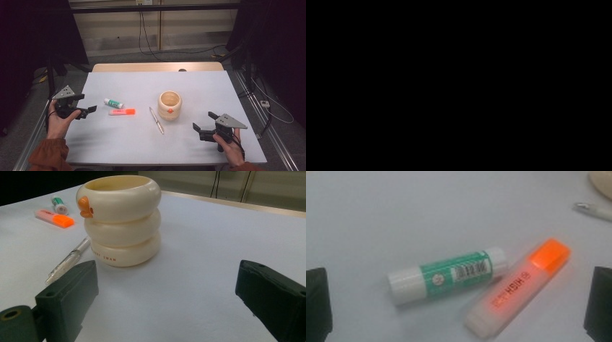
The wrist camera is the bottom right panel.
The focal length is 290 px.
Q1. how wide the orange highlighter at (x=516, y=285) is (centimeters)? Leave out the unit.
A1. 2.7

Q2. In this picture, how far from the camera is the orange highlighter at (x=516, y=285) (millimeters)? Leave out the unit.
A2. 228

